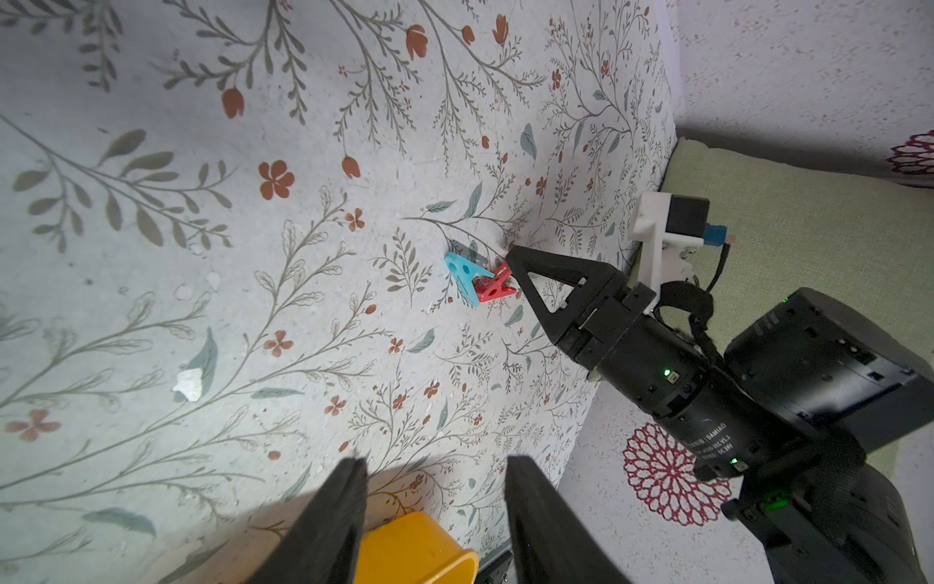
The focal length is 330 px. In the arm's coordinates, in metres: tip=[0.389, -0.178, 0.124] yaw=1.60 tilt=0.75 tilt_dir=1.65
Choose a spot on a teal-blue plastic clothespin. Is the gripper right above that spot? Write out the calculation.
Teal-blue plastic clothespin: pixel (465, 270)
Where the gripper would land: (290, 316)
Error right in the picture ~ 0.125 m
Error up in the picture ~ -0.007 m (measured parallel to the ground, though from here the point appears above the landing spot)
Picture right, in the arm's axes = (cos(yaw), sin(yaw)) = (cos(1.60), sin(1.60)) = (-0.029, 1.000)
Picture up, in the arm's axes = (-sin(yaw), cos(yaw)) = (-1.000, -0.029)
Move = error right * picture right + error up * picture up = 0.125 * (-0.029, 1.000) + (-0.007) * (-1.000, -0.029) = (0.003, 0.125) m
New position = tip + move = (0.389, -0.178) + (0.003, 0.125) = (0.392, -0.053) m
Length of the move = sqrt(0.003**2 + 0.125**2) = 0.125 m
Lined up (within 0.02 m)? 0.125 >= 0.02, so no
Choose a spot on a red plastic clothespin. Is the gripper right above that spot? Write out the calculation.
Red plastic clothespin: pixel (491, 288)
Where the gripper would land: (290, 316)
Error right in the picture ~ 0.157 m
Error up in the picture ~ -0.032 m (measured parallel to the ground, though from here the point appears above the landing spot)
Picture right, in the arm's axes = (cos(yaw), sin(yaw)) = (cos(1.60), sin(1.60)) = (-0.029, 1.000)
Picture up, in the arm's axes = (-sin(yaw), cos(yaw)) = (-1.000, -0.029)
Move = error right * picture right + error up * picture up = 0.157 * (-0.029, 1.000) + (-0.032) * (-1.000, -0.029) = (0.027, 0.158) m
New position = tip + move = (0.389, -0.178) + (0.027, 0.158) = (0.416, -0.020) m
Length of the move = sqrt(0.027**2 + 0.158**2) = 0.160 m
Lined up (within 0.02 m)? 0.160 >= 0.02, so no
